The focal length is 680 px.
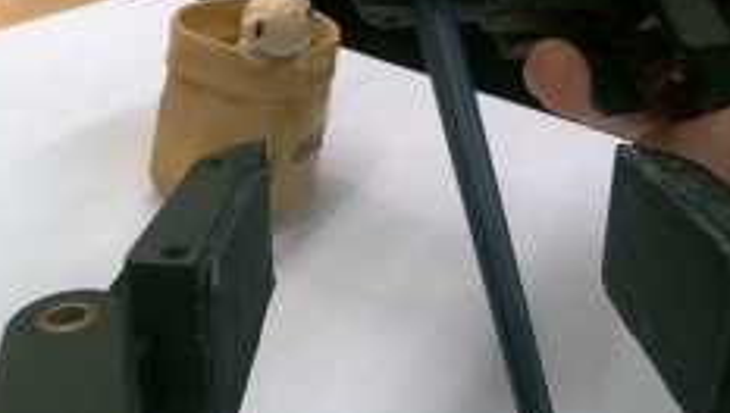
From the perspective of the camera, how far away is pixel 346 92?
42.7cm

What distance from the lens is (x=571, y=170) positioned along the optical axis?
1.285 ft

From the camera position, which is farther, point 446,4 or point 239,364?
point 446,4

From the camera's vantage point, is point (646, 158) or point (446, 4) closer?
point (646, 158)

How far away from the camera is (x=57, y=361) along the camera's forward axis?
0.206 feet

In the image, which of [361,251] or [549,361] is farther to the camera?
[361,251]

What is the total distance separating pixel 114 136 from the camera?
1.102 feet

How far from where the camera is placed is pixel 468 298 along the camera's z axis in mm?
282

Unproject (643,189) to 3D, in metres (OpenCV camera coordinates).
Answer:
(0.039, -0.002, 0.093)

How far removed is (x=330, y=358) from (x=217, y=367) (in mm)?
168

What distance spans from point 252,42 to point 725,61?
0.15 meters

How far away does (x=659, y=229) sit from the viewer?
0.09 m

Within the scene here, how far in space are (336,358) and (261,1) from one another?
13.1 cm

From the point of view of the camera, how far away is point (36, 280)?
0.24m

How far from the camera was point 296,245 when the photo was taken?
29.0cm

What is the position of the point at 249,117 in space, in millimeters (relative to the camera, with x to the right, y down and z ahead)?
(-45, -35, 266)

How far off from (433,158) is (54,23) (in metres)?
0.27
